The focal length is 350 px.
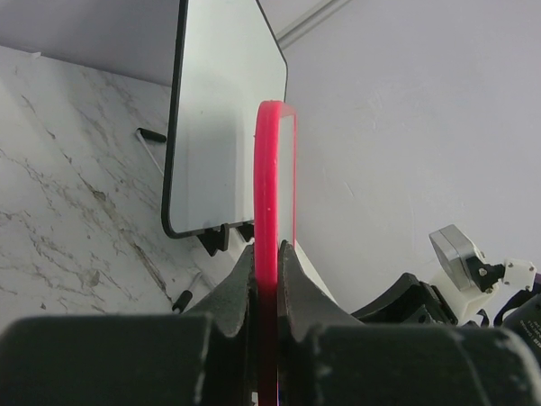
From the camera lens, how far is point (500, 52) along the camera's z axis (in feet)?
2.28

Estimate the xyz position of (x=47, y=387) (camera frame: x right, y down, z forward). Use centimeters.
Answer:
(-2.0, 1.6, 3.1)

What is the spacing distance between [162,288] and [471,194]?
2.322 feet

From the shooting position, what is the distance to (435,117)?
74.8 cm

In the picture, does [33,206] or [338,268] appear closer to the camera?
[33,206]

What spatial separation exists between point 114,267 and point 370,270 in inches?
27.23

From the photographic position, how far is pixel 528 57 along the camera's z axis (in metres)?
0.69

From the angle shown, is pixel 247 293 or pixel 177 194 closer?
pixel 247 293

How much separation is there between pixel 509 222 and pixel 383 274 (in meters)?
0.29

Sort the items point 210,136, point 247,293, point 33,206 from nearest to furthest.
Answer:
point 247,293, point 33,206, point 210,136

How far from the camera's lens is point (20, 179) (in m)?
0.24

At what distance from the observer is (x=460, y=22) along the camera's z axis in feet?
2.29

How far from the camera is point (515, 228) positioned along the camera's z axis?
2.497 ft

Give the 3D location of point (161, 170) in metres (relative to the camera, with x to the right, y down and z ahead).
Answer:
(-0.133, -0.040, 0.433)

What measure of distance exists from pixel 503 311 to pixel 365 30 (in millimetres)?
624

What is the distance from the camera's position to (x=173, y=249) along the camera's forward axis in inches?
14.29

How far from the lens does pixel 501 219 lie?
764 mm

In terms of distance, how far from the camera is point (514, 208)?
75.3 cm

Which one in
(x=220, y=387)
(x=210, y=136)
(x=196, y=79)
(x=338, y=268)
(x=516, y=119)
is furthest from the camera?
(x=338, y=268)

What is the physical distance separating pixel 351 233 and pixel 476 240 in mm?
277

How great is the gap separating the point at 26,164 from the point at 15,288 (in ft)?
0.33

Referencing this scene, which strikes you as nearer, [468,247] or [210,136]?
[468,247]

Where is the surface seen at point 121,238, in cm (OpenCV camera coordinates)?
(-12.9, 3.0, 30.4)
